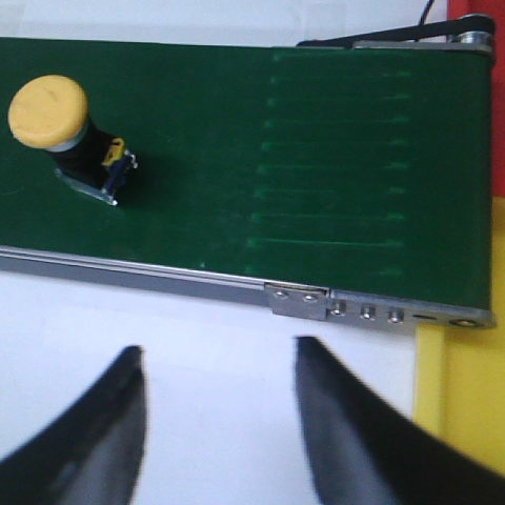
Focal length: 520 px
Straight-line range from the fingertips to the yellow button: 18 centimetres.
